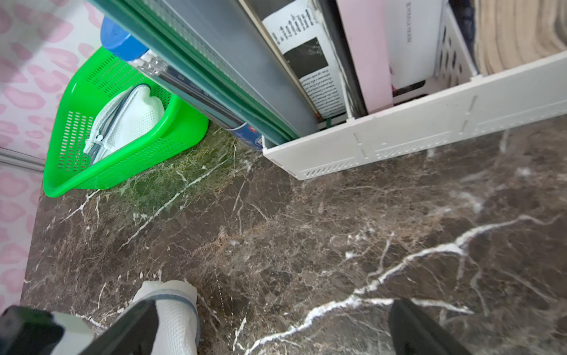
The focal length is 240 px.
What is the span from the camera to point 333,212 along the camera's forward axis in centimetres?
27.5

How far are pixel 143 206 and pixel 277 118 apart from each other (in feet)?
1.184

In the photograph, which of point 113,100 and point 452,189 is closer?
point 452,189

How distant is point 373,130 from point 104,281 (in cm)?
51.4

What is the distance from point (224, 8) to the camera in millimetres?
150

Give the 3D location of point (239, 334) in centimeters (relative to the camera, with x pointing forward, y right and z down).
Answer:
(28.9, -5.4, 17.5)

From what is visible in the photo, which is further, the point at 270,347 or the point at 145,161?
the point at 145,161

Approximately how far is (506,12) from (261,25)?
0.149 meters

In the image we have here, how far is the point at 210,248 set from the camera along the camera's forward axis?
1.112 feet

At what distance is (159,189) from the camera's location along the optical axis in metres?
0.424

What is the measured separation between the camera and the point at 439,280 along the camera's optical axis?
0.219 meters

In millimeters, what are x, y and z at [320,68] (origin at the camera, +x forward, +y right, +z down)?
(225, 34, -93)

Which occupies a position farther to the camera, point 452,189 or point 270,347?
point 270,347

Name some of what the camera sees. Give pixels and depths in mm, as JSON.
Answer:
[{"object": "file organizer", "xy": [414, 136], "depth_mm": 221}]

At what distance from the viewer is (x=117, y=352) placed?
6.7 cm

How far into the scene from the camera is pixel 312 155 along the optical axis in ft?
0.787

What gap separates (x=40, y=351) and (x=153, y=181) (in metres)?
0.328

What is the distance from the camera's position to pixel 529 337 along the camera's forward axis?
0.618ft
